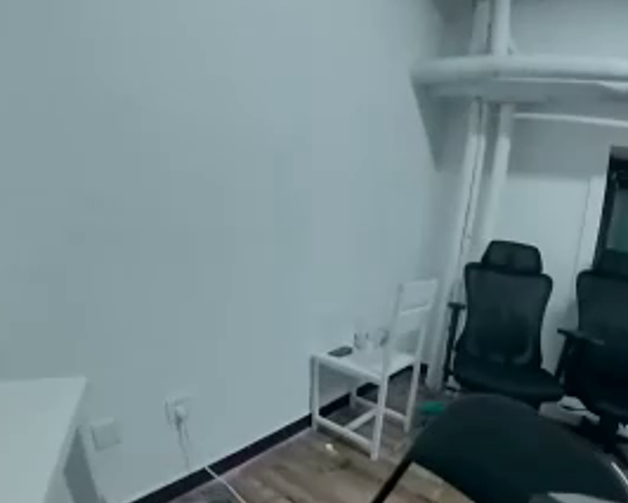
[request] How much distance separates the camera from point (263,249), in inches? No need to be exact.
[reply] I'd estimate 55 in.
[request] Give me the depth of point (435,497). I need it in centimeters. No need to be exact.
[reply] Maybe 117 cm.
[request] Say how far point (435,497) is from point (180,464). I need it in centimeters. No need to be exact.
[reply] Looks like 104 cm.
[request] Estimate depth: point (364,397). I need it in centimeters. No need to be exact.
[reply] Maybe 209 cm.
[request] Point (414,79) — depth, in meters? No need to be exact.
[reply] It's roughly 2.08 m from the lens.
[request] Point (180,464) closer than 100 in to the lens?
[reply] yes
